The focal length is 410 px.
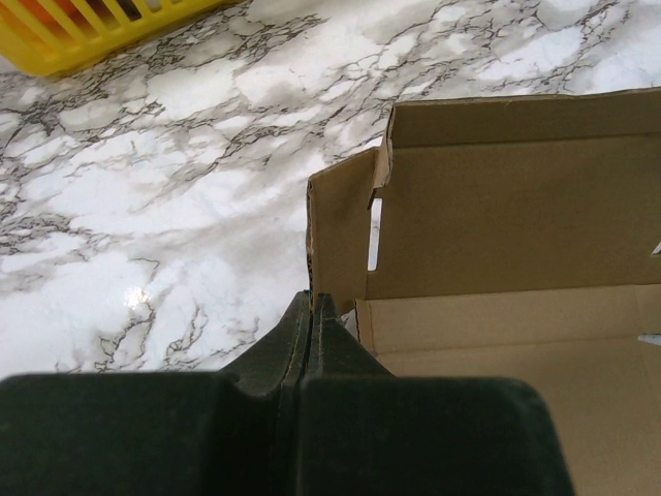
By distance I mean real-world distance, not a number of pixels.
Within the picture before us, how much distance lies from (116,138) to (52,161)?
41mm

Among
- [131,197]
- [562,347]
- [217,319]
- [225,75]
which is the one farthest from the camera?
[225,75]

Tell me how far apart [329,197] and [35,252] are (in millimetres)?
192

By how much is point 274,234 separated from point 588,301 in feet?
0.521

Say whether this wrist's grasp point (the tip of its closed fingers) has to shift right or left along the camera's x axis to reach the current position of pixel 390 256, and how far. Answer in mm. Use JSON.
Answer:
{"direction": "right", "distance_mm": 30}

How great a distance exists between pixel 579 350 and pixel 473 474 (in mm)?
187

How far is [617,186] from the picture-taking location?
0.474 feet

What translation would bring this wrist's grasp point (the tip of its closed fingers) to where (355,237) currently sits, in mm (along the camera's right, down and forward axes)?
(15, -25, 4)

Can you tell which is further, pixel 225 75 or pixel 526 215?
pixel 225 75

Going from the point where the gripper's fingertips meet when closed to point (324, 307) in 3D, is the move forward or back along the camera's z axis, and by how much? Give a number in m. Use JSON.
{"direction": "back", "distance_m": 0.022}

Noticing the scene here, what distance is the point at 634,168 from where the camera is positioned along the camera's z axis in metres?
0.139

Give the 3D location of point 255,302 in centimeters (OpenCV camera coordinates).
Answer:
(-4.0, 2.5, 20.7)

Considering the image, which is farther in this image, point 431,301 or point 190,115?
point 190,115

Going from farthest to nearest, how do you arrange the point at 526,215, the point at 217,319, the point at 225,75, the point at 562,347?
1. the point at 225,75
2. the point at 217,319
3. the point at 562,347
4. the point at 526,215

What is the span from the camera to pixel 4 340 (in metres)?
0.209

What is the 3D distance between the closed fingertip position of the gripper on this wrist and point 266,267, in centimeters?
7.1

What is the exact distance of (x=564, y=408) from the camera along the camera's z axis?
177 mm

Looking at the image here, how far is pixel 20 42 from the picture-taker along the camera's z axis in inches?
9.08

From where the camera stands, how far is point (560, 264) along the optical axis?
0.177 metres

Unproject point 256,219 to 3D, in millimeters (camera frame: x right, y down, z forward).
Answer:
(-42, -18, 223)

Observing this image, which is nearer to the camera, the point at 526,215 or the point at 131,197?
the point at 526,215

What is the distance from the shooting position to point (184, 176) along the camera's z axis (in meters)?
0.236

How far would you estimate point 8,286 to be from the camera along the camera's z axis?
0.719 ft

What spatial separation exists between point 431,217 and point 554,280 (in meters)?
0.079

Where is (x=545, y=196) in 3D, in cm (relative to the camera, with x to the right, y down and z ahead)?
(7.7, -2.0, 14.6)

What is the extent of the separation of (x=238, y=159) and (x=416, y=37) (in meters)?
0.141

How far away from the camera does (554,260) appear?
0.175m
